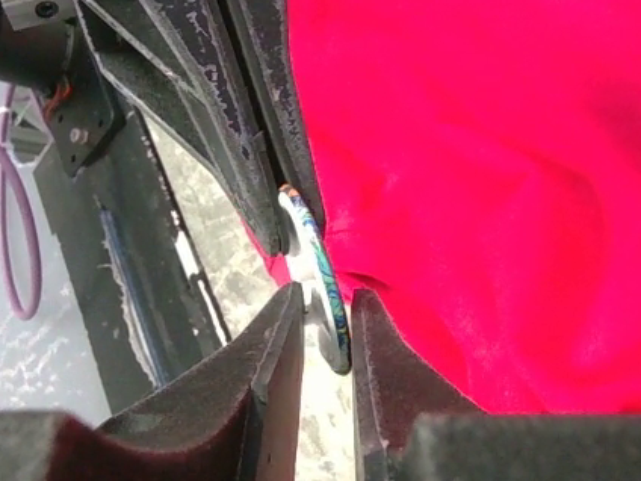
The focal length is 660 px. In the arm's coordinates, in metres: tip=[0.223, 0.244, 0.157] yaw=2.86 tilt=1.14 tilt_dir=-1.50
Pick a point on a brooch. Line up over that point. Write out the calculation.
Brooch: at (321, 291)
Where the gripper would land: (502, 306)
Offset right in the picture ≈ 0.008 m, after correcting for the viewing angle (in raw pixels, the point is left of the landing spot)
Offset up in the picture ≈ 0.002 m
Picture right, in the arm's axes = (cos(yaw), sin(yaw)) = (cos(2.86), sin(2.86)) = (-0.961, 0.278)
Picture up, in the arm's axes = (-sin(yaw), cos(yaw)) = (-0.278, -0.961)
Move = offset right × picture right + offset up × picture up = 0.008 × (-0.961, 0.278) + 0.002 × (-0.278, -0.961) = (-0.008, 0.000) m
Goal = tip + move = (0.223, 0.244) + (-0.008, 0.000) = (0.215, 0.244) m
Distance to move = √((-0.008)² + 0.000²) = 0.008 m
Lined up to begin with (within 0.02 m)? 0.008 < 0.02, so yes
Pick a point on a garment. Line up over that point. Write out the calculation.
Garment: at (638, 85)
Where the gripper would land: (502, 306)
Offset right in the picture ≈ 0.037 m
Offset up in the picture ≈ 0.085 m
Picture right, in the arm's axes = (cos(yaw), sin(yaw)) = (cos(2.86), sin(2.86)) = (-0.961, 0.278)
Picture up, in the arm's axes = (-sin(yaw), cos(yaw)) = (-0.278, -0.961)
Move = offset right × picture right + offset up × picture up = 0.037 × (-0.961, 0.278) + 0.085 × (-0.278, -0.961) = (-0.059, -0.071) m
Goal = tip + move = (0.223, 0.244) + (-0.059, -0.071) = (0.164, 0.173) m
Distance to move = √((-0.059)² + (-0.071)²) = 0.092 m
Lined up to begin with (within 0.02 m)? 0.092 ≥ 0.02, so no
